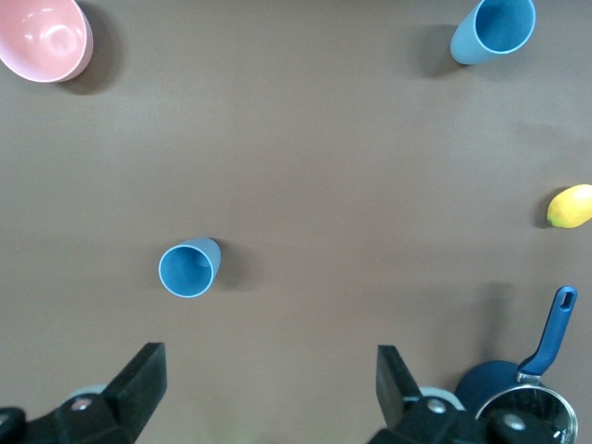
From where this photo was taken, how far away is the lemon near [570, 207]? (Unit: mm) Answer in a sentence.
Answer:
From the viewpoint of this photo, the lemon near [570, 207] is 558 millimetres away.
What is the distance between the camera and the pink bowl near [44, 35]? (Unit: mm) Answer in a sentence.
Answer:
The distance between the camera and the pink bowl near [44, 35] comes out to 544 millimetres.
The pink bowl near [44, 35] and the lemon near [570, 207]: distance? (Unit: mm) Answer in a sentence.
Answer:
The vector from the pink bowl near [44, 35] to the lemon near [570, 207] has a length of 852 millimetres.
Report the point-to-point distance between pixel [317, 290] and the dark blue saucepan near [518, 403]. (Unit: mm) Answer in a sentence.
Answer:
Pixel [317, 290] and the dark blue saucepan near [518, 403] are 376 millimetres apart.
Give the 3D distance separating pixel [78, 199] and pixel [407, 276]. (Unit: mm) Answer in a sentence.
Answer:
In the real scene, pixel [78, 199] and pixel [407, 276] are separated by 574 millimetres, point to point.
